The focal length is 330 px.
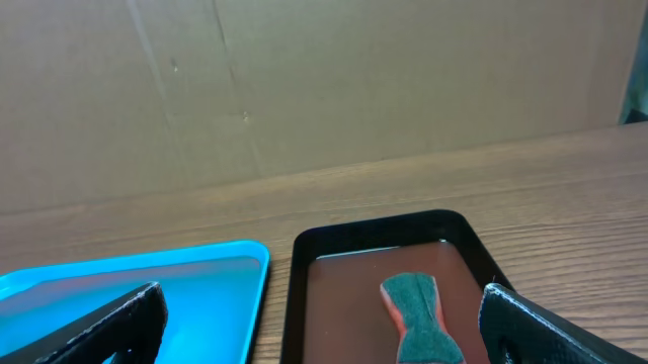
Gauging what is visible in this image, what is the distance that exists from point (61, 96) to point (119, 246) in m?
0.327

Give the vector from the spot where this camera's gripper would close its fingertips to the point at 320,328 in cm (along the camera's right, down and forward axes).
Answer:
(0.0, 10.1, 20.7)

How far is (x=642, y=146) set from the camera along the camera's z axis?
1.658 feet

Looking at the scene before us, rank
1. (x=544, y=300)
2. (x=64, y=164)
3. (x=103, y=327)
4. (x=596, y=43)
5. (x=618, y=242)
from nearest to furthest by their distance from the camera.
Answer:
(x=103, y=327), (x=544, y=300), (x=618, y=242), (x=596, y=43), (x=64, y=164)

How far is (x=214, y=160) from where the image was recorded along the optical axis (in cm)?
65.0

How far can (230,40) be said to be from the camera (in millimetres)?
555

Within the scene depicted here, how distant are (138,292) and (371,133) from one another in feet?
1.840

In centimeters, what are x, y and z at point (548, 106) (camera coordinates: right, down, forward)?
(40.4, -13.2, 57.9)

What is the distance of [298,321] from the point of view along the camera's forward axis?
0.302 metres

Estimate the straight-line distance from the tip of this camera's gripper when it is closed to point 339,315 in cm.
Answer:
23.6

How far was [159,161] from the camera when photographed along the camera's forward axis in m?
0.656

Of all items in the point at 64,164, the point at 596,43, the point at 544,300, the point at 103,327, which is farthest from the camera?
the point at 64,164

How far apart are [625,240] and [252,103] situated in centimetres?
55.1

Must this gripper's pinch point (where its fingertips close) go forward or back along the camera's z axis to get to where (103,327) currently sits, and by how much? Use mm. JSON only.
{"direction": "back", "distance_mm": 25}

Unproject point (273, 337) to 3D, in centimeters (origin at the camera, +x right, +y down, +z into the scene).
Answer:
(-4.4, 14.7, 30.7)

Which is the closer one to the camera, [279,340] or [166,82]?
[279,340]

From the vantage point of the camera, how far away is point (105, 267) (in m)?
0.448

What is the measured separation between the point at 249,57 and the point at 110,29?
0.240 meters

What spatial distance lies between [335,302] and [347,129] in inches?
14.18

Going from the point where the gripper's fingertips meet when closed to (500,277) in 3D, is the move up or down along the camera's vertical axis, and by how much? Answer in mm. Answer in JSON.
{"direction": "down", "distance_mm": 48}

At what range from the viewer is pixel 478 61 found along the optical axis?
55.1 cm

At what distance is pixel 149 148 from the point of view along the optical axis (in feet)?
2.117

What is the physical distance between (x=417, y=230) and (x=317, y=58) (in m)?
0.344

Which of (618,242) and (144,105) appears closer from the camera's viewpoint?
(618,242)

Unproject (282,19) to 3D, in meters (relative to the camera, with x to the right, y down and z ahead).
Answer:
(-0.063, -0.265, 0.538)

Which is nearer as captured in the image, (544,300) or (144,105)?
(544,300)

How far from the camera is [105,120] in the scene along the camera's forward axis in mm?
624
